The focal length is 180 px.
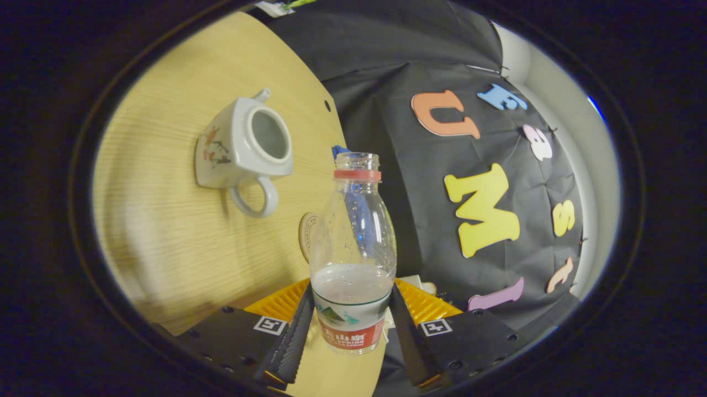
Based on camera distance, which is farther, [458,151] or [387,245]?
[458,151]

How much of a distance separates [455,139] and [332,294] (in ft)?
2.737

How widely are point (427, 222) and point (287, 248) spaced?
0.548 meters

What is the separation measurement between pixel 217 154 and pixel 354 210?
105 millimetres

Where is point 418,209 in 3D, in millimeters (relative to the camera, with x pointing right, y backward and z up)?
(241, -643, -28)

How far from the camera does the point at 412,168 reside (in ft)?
2.220

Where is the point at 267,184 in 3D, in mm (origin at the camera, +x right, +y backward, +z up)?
(-61, -115, 15)

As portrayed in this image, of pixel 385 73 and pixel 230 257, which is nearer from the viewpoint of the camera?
pixel 230 257

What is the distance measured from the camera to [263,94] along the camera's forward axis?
0.391 feet

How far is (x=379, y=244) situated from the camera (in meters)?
0.105

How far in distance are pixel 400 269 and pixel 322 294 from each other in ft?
1.933

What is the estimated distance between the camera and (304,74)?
0.494 m

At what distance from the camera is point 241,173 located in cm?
10.3

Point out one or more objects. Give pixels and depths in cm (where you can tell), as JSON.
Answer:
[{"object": "water bottle", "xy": [352, 259]}, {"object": "lidless teapot", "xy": [242, 146], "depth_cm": 9.2}]

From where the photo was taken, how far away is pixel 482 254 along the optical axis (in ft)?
1.785

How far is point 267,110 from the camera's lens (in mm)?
119

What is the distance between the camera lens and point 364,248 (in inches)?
4.01
